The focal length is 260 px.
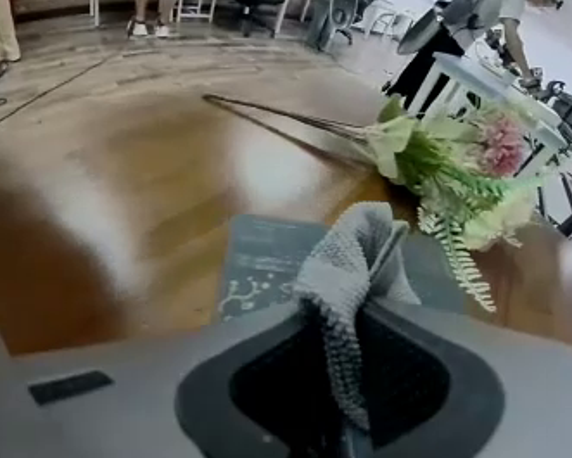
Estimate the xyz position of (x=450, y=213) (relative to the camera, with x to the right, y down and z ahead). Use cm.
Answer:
(13.2, -0.8, 18.7)

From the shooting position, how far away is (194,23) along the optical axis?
2266mm

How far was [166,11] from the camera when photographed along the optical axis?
1.814m

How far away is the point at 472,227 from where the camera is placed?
0.572 feet

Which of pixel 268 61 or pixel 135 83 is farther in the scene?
pixel 268 61

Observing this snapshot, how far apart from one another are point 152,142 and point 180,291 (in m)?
0.114

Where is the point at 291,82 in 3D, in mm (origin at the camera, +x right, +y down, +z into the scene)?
(1, -182, 296)

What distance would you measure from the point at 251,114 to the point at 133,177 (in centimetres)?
12.1

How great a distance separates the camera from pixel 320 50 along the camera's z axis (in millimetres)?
2693

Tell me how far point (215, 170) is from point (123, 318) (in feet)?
0.351

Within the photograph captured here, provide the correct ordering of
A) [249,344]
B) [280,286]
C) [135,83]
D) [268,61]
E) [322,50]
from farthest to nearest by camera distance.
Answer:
[322,50] > [268,61] > [135,83] > [280,286] > [249,344]

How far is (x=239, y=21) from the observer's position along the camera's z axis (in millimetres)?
2606

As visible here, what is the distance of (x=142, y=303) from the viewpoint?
12.0 centimetres

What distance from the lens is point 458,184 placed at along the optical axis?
180mm

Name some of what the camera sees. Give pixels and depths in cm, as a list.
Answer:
- grey knitted cloth (344, 270): 10.4 cm

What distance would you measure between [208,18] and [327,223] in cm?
329.9

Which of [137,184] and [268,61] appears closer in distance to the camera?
[137,184]

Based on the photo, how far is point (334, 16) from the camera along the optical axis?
2483mm
